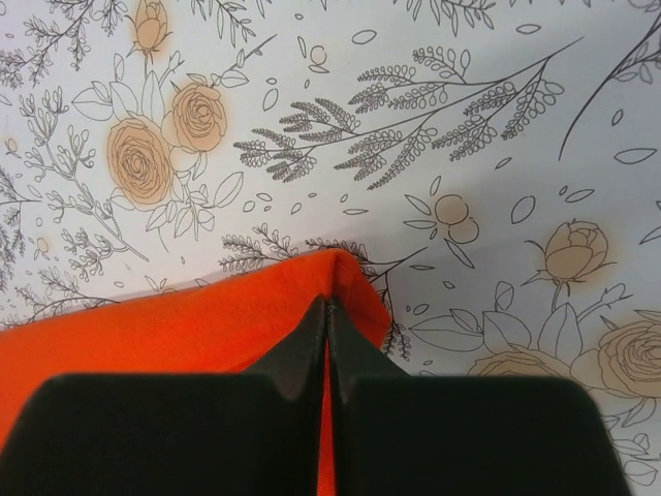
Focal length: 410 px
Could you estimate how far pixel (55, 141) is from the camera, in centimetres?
19.7 cm
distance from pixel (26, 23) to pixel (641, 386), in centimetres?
28.2 cm
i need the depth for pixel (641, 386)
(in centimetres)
12.5 cm
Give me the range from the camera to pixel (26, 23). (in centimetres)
18.2 cm
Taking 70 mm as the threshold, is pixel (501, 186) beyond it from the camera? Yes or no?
yes
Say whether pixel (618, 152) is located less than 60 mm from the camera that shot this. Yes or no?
no
